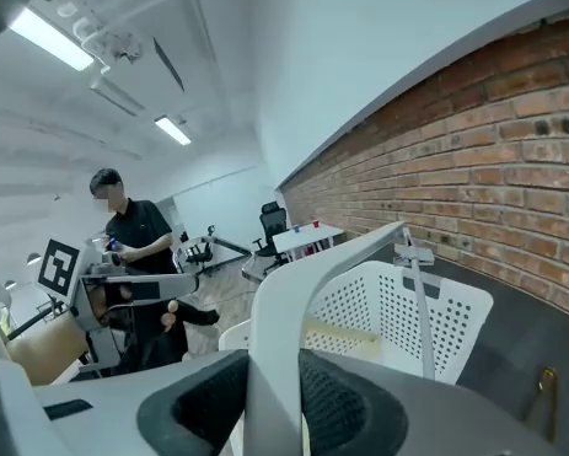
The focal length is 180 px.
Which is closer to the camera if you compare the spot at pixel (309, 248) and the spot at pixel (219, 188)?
spot at pixel (309, 248)

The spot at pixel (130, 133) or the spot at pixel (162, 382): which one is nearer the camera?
spot at pixel (162, 382)

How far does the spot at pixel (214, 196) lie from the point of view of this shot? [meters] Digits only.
4.28

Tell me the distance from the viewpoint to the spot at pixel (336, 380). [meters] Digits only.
0.06

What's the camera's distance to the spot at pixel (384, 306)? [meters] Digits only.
0.37

